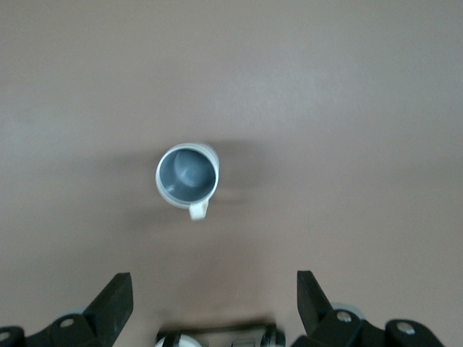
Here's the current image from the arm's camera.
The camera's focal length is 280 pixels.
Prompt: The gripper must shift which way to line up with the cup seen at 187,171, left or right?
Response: left

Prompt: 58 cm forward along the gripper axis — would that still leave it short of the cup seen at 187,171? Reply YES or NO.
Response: NO

